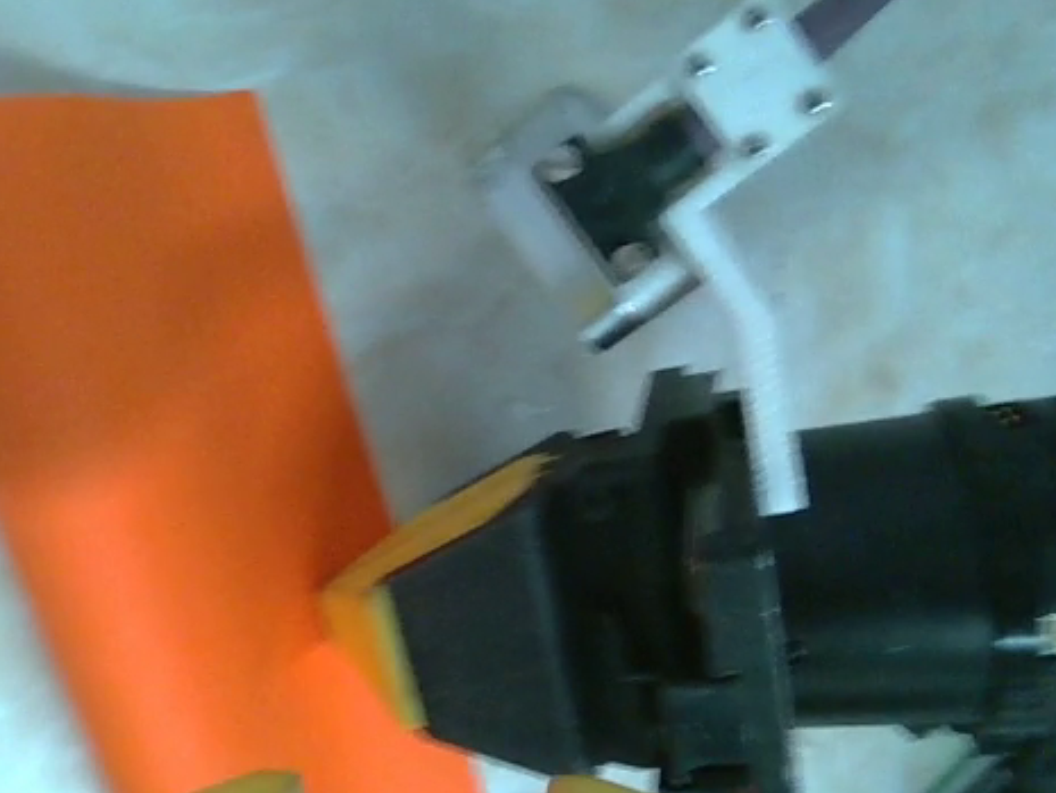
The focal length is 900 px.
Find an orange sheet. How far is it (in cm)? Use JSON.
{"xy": [96, 255], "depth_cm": 17.0}
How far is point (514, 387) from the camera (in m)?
0.239
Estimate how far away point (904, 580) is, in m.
0.146
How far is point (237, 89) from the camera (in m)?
0.193
